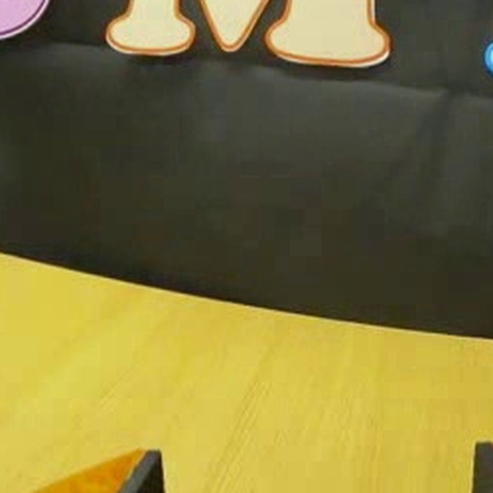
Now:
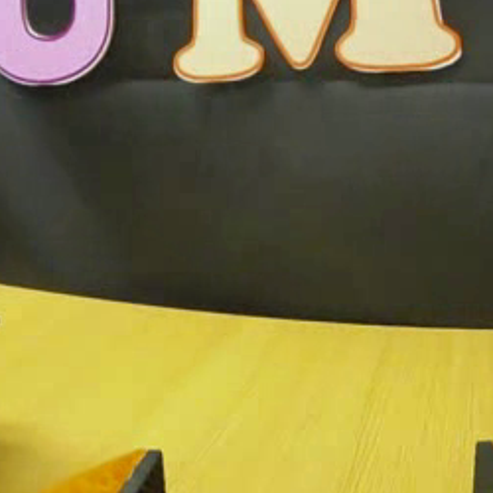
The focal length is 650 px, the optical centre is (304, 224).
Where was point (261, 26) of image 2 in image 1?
[196, 5]
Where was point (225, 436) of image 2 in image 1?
[118, 404]
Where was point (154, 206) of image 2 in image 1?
[69, 171]
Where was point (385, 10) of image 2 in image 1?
[320, 3]
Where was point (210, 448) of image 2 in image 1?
[101, 414]
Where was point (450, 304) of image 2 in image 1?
[344, 297]
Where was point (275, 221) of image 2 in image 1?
[183, 199]
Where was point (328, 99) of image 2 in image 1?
[252, 84]
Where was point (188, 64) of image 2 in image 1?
[120, 33]
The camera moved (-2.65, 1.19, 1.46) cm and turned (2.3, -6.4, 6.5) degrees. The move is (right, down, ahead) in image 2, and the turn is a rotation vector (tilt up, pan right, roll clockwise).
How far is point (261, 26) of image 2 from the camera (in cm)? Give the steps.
In image 1: (196, 5)
Lens distortion: too large to triangulate
Estimated depth ≈ 74.1 cm
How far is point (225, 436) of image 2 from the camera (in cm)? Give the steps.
In image 1: (118, 404)
Lens distortion: too large to triangulate
Estimated depth ≈ 52.2 cm
